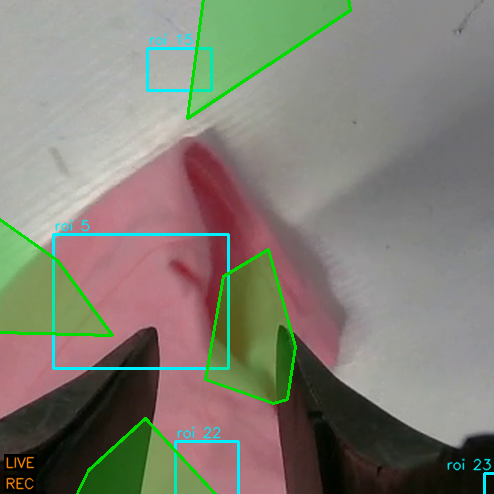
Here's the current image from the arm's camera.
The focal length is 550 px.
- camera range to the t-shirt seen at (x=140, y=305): 21 cm
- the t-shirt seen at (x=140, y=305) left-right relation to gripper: Left
